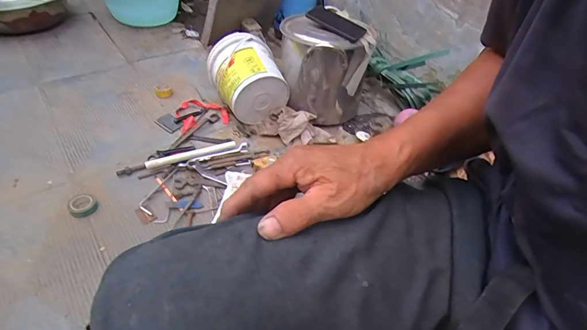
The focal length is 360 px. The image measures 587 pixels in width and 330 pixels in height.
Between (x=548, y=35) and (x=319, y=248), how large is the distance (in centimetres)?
18.8

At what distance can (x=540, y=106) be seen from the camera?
203mm

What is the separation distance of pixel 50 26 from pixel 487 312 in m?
1.299

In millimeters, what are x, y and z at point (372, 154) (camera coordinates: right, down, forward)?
(63, -9, 288)

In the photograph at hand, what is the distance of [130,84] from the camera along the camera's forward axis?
3.732 feet

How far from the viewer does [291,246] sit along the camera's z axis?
257 mm

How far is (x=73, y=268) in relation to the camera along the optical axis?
0.691 m

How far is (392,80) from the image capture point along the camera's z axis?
1.134m

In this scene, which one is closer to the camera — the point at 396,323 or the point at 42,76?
the point at 396,323

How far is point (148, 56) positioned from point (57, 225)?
0.701 metres

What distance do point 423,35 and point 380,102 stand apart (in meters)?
0.240

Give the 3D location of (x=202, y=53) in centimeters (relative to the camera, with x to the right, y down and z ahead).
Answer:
(-34.1, -41.8, 134.1)

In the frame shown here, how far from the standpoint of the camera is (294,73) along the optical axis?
1.028 metres

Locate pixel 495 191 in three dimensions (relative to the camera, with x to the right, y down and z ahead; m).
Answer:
(0.186, 0.024, 0.330)

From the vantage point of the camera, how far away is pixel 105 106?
3.406 ft

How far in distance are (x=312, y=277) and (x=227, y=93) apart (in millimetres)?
814

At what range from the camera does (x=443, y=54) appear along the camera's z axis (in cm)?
102.4

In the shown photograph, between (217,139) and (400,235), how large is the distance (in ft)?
2.613

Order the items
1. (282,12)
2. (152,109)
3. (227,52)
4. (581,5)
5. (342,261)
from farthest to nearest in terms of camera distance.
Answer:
(282,12)
(152,109)
(227,52)
(342,261)
(581,5)

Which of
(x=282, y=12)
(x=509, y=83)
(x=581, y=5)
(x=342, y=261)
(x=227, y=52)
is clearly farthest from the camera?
(x=282, y=12)

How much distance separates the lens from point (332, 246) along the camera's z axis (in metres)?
0.259

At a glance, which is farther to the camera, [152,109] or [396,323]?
[152,109]

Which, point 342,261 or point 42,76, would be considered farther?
point 42,76
